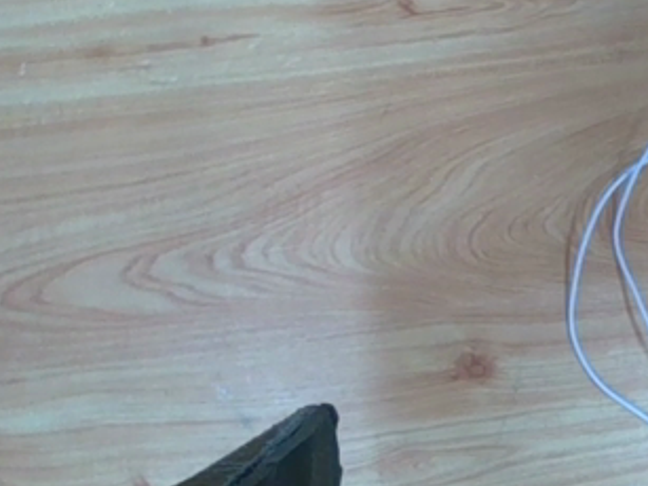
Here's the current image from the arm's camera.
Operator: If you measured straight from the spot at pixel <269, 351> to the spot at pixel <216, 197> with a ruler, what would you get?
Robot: About 6.1 cm
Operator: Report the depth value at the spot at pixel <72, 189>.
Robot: About 37.1 cm
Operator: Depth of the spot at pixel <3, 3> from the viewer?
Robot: About 37.6 cm
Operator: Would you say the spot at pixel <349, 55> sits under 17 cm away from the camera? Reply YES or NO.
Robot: NO
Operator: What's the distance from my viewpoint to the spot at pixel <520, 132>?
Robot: About 35.6 cm
